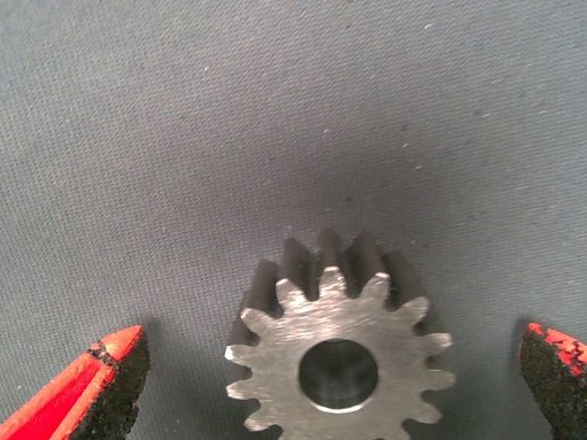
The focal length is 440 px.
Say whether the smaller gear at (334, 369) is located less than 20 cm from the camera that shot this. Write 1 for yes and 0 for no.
1
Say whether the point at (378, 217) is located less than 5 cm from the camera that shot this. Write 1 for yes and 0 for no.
0
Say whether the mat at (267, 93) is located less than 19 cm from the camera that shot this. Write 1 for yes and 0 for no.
1
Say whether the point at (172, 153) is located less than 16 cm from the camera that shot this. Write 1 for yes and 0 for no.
1
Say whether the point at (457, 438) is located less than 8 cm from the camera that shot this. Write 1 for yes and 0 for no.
0
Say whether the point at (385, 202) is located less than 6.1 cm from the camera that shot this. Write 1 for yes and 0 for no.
0
